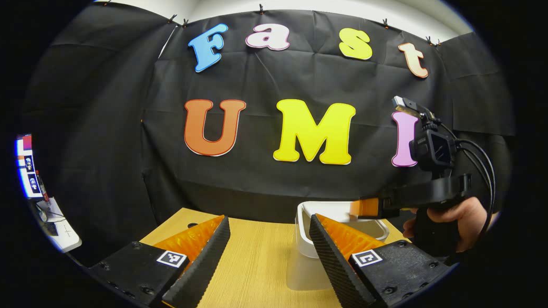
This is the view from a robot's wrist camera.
What's the straight distance from the spot at (250, 205) over to the spot at (204, 170) in centimeters?
Answer: 26.1 cm
From the camera, how far is the spot at (256, 56) in centimeters?
Answer: 65.2 cm
Give the depth of the spot at (281, 68) relative to the camera. (in centimeters)
Answer: 65.2 cm
How much is the distance from the spot at (227, 111) to the spot at (256, 56) in centimeters?
Answer: 32.9 cm
Compute the norm of the vector from the spot at (198, 123) to the spot at (316, 58). (in centimeters)
Answer: 63.2 cm
Looking at this photo, what's the depth of the spot at (198, 123) in centimeters?
Answer: 67.1 cm
Give me the depth of the spot at (204, 170). (in centimeters)
Answer: 68.2 cm
What's the distance to the spot at (316, 58) from the camera position in centimeters?
Answer: 64.1 cm
